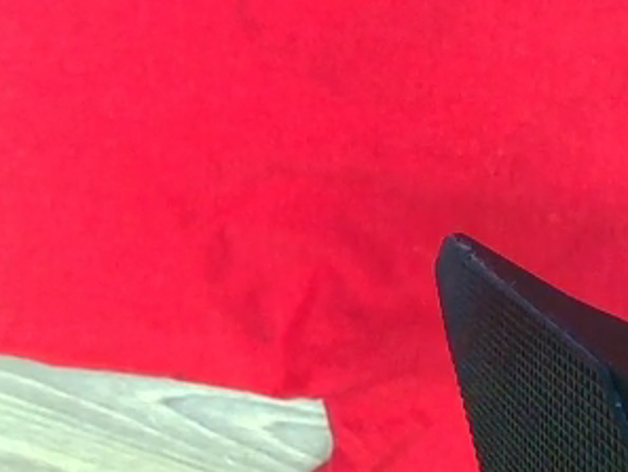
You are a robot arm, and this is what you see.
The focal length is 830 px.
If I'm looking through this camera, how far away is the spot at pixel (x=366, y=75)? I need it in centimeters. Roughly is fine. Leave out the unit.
28
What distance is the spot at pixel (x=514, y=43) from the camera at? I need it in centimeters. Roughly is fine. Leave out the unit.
27
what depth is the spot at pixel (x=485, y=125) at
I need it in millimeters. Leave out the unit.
276
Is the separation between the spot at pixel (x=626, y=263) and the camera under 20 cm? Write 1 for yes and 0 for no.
0
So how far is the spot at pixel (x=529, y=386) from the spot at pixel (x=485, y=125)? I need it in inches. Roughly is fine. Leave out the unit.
7
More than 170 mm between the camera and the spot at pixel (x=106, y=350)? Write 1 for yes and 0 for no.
1
